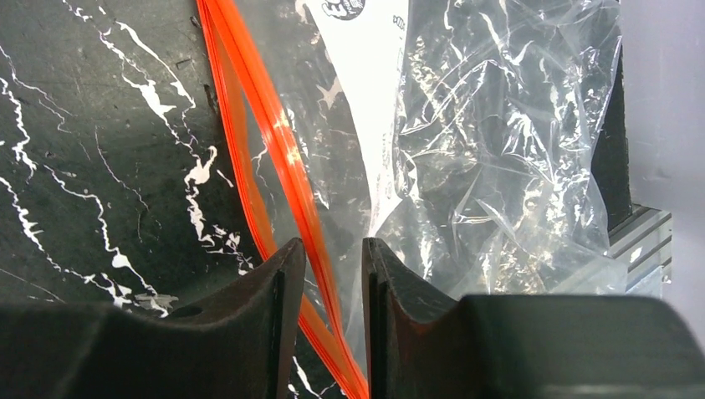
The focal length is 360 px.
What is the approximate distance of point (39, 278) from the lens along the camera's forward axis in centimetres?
16.1

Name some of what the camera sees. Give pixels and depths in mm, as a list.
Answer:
- zip-top bag [499, 149]: 260 mm
- zipper [273, 133]: 137 mm

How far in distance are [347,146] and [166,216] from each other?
102 millimetres

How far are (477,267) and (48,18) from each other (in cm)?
28.3

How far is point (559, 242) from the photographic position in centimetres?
31.1

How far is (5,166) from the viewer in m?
0.148

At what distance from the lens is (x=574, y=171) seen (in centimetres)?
30.0

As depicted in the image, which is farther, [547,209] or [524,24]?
[547,209]

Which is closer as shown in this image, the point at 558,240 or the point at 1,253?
the point at 1,253

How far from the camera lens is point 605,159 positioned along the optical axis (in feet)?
1.039

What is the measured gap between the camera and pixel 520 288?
0.989 ft

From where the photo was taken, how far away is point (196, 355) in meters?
0.049

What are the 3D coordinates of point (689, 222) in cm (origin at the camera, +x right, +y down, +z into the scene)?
(33.5, 2.3, 35.6)

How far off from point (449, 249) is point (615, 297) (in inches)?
9.12

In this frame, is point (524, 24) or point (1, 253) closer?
point (1, 253)

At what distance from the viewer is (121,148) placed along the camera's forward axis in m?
0.164

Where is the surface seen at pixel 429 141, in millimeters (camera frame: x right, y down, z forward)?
(50, -37, 234)

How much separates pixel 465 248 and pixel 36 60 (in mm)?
260
